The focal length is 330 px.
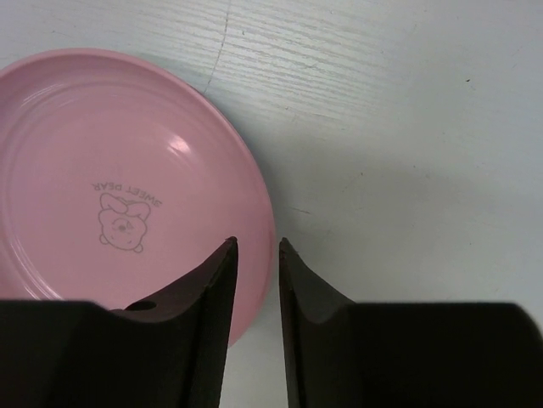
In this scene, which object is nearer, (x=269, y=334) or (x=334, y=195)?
(x=334, y=195)

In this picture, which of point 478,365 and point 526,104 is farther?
point 526,104

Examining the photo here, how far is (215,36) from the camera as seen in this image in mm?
193

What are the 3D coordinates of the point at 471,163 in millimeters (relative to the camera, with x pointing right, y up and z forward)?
(121, 28, 200)

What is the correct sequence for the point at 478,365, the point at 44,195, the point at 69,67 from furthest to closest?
the point at 44,195, the point at 69,67, the point at 478,365

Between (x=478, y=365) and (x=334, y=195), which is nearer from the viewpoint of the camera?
(x=478, y=365)

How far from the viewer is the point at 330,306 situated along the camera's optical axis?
0.250 ft

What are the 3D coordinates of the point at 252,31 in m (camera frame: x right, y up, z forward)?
(-0.011, 0.103, 0.191)

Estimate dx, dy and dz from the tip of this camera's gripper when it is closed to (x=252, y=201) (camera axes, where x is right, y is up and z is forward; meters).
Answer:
(-0.005, 0.021, 0.043)

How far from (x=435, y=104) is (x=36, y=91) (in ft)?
0.747

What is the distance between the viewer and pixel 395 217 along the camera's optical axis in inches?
8.36

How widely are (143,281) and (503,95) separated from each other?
0.251m

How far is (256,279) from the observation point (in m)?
0.197

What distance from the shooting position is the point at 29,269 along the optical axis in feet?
0.742

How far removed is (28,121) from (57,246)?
82 millimetres

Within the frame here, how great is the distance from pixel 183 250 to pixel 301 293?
0.145 m

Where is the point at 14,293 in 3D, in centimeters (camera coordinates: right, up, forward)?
(-17.4, -5.7, 22.3)

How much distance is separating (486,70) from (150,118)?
194 mm

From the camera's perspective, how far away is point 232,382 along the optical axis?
25.5 centimetres

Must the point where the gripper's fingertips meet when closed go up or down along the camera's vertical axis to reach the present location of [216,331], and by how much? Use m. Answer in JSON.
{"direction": "down", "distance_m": 0.020}

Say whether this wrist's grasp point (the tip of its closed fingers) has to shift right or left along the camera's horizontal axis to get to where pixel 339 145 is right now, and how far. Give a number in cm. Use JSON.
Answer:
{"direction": "right", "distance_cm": 4.8}

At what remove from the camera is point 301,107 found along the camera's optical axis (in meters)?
0.200

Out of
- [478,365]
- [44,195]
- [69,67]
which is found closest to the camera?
[478,365]

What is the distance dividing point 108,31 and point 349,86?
14.8 centimetres

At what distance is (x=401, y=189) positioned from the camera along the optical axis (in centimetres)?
20.8

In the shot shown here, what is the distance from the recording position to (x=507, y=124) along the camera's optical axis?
19.3 cm

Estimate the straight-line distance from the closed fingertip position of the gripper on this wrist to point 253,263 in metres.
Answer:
0.052
